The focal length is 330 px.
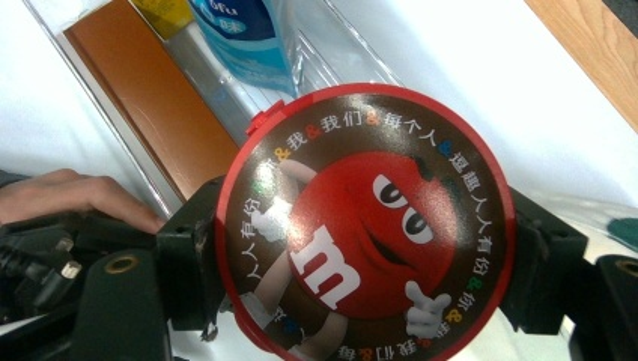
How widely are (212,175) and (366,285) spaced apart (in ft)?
0.499

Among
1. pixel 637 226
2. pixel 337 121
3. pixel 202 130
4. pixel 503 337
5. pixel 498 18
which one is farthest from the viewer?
pixel 498 18

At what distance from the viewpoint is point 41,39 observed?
28.3 cm

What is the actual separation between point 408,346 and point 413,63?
0.257m

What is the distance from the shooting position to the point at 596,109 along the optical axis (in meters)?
0.274

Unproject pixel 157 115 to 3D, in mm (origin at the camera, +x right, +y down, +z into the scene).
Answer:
(-103, -42, 208)

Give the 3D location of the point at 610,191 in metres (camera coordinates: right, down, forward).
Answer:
(0.236, 0.010, 0.263)

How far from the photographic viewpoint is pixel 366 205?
2.87 inches

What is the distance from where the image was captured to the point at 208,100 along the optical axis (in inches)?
10.79

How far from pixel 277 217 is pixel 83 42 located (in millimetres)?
229

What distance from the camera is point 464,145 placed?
71mm

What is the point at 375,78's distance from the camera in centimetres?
27.9

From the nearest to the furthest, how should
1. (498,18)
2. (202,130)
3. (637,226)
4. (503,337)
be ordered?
(637,226) < (202,130) < (503,337) < (498,18)

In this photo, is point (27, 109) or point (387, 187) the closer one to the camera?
point (387, 187)

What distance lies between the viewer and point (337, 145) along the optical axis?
2.83 inches

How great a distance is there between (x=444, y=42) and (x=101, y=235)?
29.3 centimetres

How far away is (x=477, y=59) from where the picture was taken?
28.2 centimetres

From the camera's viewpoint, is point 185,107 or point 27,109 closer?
point 185,107

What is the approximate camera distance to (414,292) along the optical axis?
0.242 feet

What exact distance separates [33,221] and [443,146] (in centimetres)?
20.2

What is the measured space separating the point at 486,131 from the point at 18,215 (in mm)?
326

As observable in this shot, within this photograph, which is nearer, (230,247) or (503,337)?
(230,247)

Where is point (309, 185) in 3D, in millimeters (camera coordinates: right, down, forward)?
(-2, 1, 73)
